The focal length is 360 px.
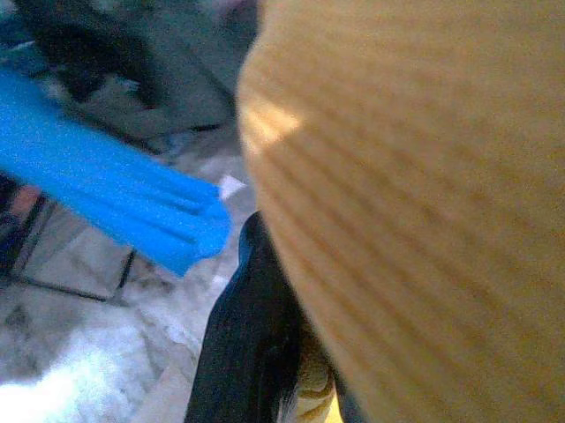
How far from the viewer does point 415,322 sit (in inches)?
2.27

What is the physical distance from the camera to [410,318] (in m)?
0.06

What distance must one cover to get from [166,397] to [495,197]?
3.301 feet

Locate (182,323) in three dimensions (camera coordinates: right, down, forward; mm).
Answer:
(-270, 304, 951)

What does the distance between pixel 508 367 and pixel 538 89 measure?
0.04 meters

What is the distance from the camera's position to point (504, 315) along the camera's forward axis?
5.1 centimetres

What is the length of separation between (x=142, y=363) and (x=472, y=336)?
3.510 feet

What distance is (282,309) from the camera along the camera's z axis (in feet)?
0.21

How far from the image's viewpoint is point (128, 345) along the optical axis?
1.01 m

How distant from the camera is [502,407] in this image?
0.167ft

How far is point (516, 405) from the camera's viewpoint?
50 millimetres

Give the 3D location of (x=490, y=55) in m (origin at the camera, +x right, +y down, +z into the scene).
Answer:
(0.033, -0.025, 0.057)

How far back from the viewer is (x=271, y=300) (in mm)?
63

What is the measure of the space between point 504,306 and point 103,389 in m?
1.18

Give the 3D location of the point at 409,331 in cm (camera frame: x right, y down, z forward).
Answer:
(2.0, 2.0, 5.8)

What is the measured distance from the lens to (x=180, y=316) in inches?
37.93
